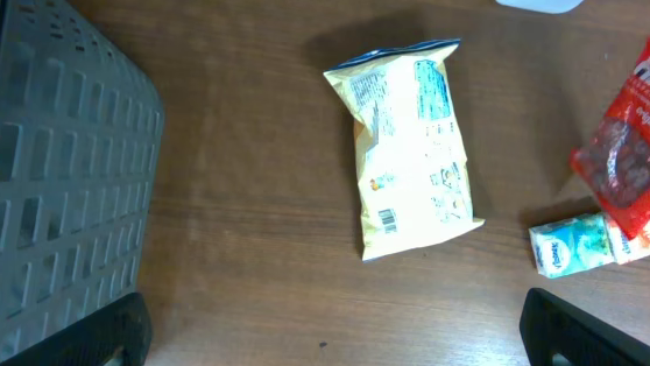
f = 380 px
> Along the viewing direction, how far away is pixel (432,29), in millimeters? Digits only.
414
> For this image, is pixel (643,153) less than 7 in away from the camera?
no
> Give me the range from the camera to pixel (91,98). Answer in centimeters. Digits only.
24.7
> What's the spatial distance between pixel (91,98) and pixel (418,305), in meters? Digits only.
0.363
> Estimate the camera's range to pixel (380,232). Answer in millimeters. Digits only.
387
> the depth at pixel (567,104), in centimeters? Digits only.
41.6
